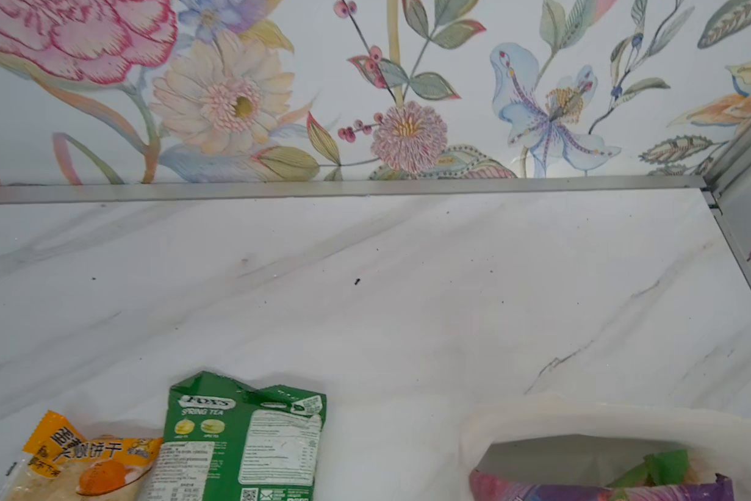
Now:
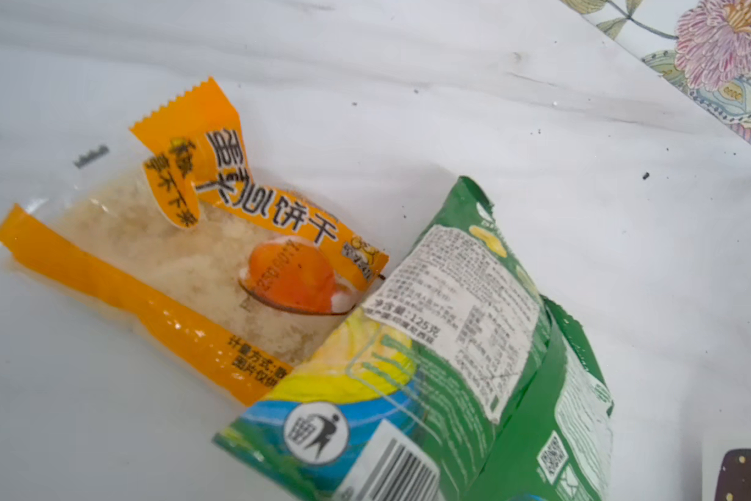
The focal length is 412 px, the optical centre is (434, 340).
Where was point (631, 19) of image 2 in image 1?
[341, 165]
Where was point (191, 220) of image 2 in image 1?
[58, 472]
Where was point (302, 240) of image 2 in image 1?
[103, 459]
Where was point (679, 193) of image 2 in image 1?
[391, 275]
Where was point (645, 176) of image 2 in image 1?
[357, 281]
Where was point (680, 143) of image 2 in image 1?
[391, 236]
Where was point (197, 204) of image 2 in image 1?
[57, 465]
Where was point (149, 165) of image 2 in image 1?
[30, 463]
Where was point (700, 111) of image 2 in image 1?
[411, 198]
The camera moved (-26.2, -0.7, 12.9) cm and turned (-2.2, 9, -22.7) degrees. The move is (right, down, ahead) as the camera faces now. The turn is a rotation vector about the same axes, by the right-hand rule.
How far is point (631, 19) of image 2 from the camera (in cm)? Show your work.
Match in image 1: (341, 165)
Lens distortion: small, but non-square pixels can throw off triangulation
Depth by eye ≈ 34.6 cm
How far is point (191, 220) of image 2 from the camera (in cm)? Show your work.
Match in image 1: (58, 472)
Lens distortion: small, but non-square pixels can throw off triangulation
Depth by eye ≈ 12.8 cm
